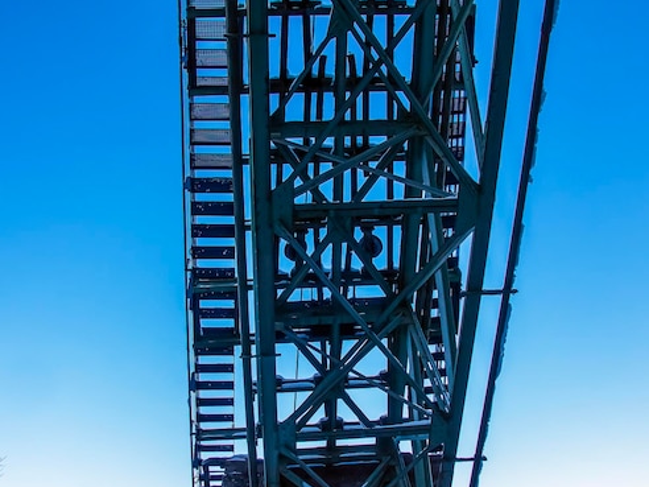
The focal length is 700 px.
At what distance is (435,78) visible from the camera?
23.9 ft

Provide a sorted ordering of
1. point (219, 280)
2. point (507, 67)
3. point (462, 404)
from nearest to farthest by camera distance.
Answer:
point (507, 67), point (462, 404), point (219, 280)

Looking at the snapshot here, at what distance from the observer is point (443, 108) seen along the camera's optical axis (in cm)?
819

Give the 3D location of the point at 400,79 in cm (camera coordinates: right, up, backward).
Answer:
(71, 153, -659)

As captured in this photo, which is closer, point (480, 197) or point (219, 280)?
point (480, 197)

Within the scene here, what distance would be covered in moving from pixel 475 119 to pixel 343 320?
9.78ft

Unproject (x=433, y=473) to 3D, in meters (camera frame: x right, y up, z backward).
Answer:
(1.48, -3.12, -9.57)

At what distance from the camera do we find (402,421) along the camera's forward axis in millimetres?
9375

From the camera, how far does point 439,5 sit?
788cm

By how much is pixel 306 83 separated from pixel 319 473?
5214mm

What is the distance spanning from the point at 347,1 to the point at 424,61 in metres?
1.69

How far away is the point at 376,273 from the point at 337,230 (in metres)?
0.69

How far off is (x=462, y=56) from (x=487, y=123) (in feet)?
3.88

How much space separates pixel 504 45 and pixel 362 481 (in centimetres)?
610

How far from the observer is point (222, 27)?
329 inches

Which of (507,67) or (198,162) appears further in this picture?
(198,162)

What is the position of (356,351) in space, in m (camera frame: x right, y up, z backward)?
(0.38, -1.26, -8.21)

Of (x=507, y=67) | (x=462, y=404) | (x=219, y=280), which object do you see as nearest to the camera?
(x=507, y=67)

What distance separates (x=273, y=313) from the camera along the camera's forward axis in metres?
7.42

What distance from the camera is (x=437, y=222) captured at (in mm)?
7748

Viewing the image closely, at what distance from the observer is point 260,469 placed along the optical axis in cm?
1020

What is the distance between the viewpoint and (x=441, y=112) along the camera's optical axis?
8299mm

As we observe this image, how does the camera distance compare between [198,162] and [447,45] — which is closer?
[447,45]
